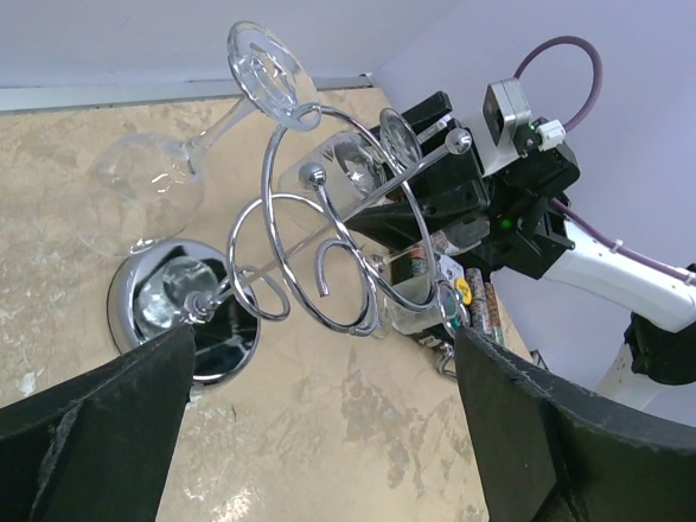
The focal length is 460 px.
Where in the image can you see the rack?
[317,244]

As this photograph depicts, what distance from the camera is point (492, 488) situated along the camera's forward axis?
4.33 inches

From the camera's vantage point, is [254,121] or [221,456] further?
[254,121]

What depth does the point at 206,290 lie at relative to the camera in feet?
1.440

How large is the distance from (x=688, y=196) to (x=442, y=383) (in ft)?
1.879

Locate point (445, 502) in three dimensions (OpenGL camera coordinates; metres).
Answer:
(0.130, -0.323, -0.615)

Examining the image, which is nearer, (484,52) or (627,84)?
(627,84)

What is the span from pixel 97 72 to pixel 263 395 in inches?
14.48

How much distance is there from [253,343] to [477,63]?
2.490ft

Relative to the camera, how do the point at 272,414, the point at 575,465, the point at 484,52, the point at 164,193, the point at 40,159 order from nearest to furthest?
1. the point at 575,465
2. the point at 164,193
3. the point at 40,159
4. the point at 272,414
5. the point at 484,52

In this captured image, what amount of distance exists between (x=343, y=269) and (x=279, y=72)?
0.408 m

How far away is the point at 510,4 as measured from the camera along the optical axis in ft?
2.840

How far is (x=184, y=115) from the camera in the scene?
1.759 feet

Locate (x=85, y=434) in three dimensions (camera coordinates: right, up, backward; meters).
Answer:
(-0.048, -0.032, -0.083)

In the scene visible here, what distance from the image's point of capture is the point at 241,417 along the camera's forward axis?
43.7cm

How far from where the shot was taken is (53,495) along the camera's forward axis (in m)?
0.075

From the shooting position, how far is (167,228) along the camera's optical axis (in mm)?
334

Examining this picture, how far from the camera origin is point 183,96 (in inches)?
21.68
